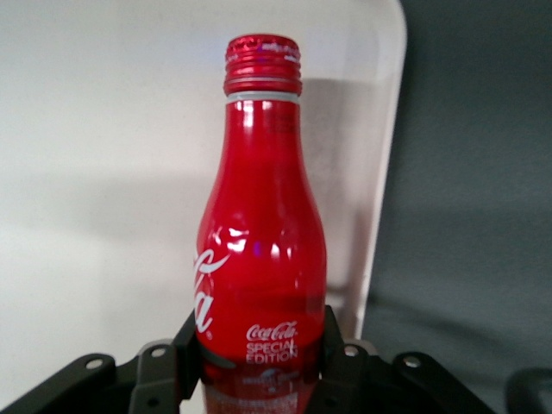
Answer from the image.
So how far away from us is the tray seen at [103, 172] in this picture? 184 millimetres
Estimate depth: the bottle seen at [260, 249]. 106 millimetres
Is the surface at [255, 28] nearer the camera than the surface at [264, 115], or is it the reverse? The surface at [264, 115]
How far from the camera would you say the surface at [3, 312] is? 206 millimetres
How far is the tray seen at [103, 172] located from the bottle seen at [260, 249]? 125 millimetres
